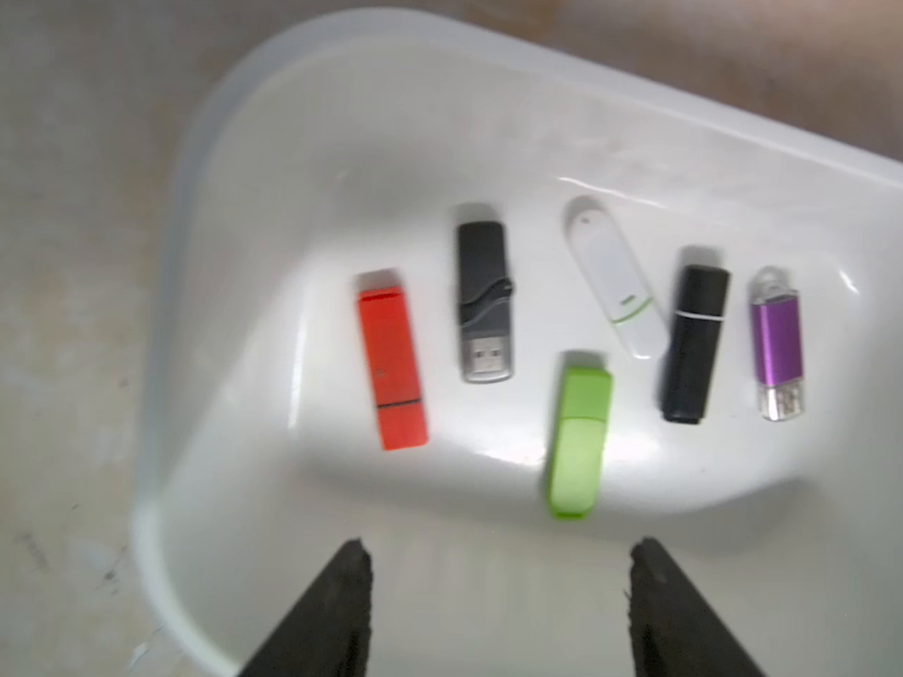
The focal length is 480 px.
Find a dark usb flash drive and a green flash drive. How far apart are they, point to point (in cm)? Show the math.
Dark usb flash drive: at (703, 292), depth: about 17.9 cm
Green flash drive: at (585, 398), depth: about 18.1 cm
Gap across the image: about 5.8 cm
Depth gap = 18.1 - 17.9 = 0.2 cm
Total distance = sqrt(gap across the image^2 + depth gap^2) = sqrt(5.8^2 + 0.2^2) = 5.8 cm
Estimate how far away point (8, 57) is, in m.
0.153
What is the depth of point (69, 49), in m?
0.154
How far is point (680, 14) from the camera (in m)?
0.171
